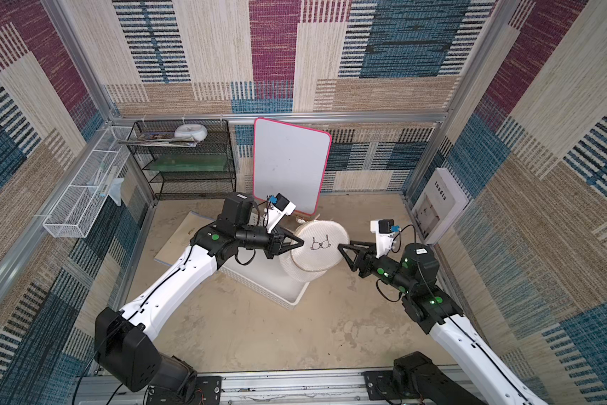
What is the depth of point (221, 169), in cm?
95.7
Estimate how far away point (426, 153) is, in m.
1.078
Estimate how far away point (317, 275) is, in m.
0.793
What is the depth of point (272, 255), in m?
0.627
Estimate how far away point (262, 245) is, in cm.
64.0
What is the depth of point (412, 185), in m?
1.210
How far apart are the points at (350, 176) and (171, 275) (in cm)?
95.1
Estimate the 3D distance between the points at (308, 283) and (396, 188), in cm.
71.4
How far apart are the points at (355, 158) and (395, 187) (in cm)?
27.5
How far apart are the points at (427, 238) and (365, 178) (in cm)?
35.8
